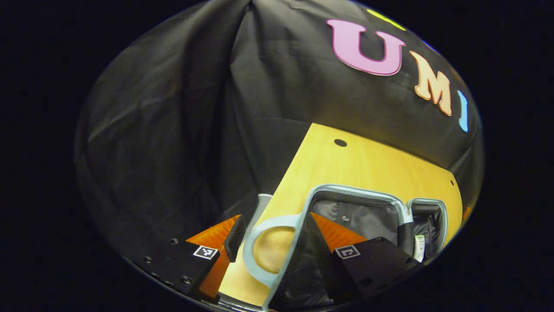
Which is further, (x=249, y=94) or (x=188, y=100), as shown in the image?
(x=249, y=94)

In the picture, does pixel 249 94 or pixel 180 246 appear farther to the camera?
pixel 249 94

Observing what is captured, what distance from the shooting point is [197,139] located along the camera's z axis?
0.418 metres

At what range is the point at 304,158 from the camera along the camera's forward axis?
16.08 inches

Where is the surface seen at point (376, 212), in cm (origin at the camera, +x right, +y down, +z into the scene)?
(20.3, 12.2, 20.6)

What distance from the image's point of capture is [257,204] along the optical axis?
1026 mm

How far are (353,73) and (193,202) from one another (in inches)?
33.32

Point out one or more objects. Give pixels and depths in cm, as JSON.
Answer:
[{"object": "suitcase", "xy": [359, 203], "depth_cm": 22.5}]

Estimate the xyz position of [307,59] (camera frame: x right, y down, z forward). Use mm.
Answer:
(121, -443, 398)

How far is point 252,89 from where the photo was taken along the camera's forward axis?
0.531m

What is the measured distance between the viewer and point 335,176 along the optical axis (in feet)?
1.148

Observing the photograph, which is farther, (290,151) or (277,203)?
(290,151)

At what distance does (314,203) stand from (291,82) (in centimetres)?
52.7

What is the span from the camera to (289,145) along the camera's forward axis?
0.723 meters

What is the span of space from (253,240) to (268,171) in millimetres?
713

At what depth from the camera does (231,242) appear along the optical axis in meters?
0.085

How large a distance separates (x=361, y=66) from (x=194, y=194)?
853 mm

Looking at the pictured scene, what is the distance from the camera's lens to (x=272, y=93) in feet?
1.803
